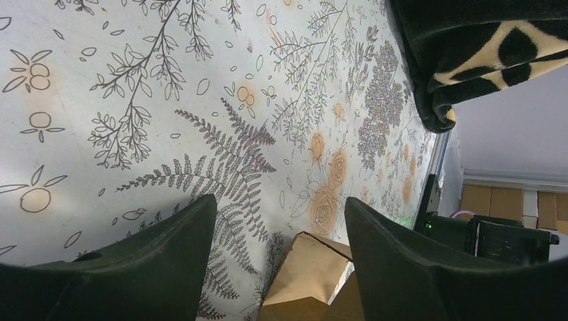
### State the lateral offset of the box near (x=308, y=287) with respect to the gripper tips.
right: 19 millimetres

